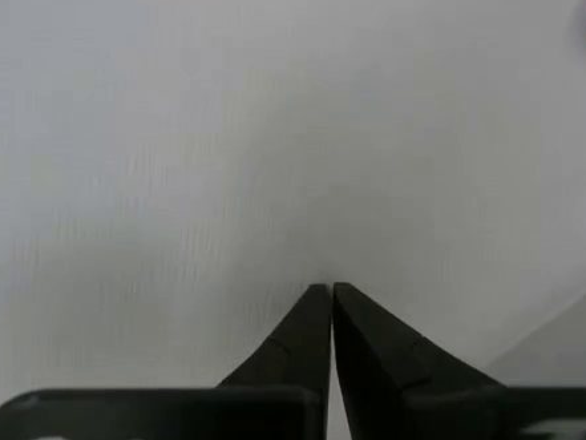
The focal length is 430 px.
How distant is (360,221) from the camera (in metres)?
0.109

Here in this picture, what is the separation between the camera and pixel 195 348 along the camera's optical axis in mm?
110

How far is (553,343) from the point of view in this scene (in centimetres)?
10.9

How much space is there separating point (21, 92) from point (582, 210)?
0.141 metres

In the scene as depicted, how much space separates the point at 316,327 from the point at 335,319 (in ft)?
0.046

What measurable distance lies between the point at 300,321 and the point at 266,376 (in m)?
0.021

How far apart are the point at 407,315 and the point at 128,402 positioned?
0.087m

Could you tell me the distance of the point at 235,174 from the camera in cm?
10.6

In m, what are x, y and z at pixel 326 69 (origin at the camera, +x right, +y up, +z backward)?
(0.008, 0.036, -0.105)

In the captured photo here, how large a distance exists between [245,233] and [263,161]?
0.060 feet

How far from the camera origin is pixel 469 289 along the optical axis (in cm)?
10.8

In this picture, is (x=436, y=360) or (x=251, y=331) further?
(x=251, y=331)

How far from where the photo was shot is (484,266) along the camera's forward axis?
108mm

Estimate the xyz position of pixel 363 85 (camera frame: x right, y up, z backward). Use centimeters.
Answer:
(1.7, 3.3, -10.6)

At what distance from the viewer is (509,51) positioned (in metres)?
0.107

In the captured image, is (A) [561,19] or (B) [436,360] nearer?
(B) [436,360]

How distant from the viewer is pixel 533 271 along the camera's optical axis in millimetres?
109

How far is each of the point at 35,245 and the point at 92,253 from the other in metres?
0.014

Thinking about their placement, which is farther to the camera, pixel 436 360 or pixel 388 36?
pixel 388 36

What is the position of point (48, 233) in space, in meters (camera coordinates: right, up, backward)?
(-0.060, -0.003, -0.104)

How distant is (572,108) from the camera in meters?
0.110
